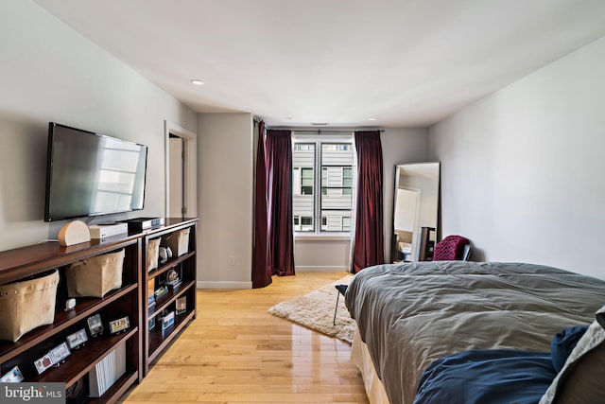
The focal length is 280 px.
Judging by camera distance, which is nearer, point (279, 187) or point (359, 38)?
point (359, 38)

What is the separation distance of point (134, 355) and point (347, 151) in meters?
3.99

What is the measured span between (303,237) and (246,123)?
2.04 m

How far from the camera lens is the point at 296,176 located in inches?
191

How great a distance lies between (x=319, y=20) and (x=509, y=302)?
1.90 meters

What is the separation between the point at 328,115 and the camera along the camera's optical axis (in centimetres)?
389

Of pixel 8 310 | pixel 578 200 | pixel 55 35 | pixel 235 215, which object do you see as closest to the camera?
pixel 8 310

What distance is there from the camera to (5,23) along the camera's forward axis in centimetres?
139

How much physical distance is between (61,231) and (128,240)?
34 centimetres

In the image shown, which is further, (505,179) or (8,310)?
(505,179)

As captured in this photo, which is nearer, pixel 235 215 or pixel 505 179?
pixel 505 179

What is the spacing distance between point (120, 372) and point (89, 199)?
1178 mm

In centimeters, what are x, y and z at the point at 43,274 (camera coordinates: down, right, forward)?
(37, -131, 142)

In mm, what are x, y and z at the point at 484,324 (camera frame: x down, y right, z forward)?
(525, 783, 1205)

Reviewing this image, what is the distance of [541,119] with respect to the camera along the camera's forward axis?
2330mm

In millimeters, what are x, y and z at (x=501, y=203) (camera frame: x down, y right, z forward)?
(19, 1995, 2807)

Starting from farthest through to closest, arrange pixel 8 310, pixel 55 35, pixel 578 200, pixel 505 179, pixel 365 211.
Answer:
pixel 365 211 > pixel 505 179 > pixel 578 200 > pixel 55 35 > pixel 8 310

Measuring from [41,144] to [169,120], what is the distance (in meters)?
1.61

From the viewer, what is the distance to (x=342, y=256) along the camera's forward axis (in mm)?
4723

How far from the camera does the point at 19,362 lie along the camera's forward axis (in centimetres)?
141

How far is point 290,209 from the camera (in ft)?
14.8

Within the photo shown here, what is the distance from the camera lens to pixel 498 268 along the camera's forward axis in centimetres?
216

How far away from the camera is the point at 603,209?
1842mm
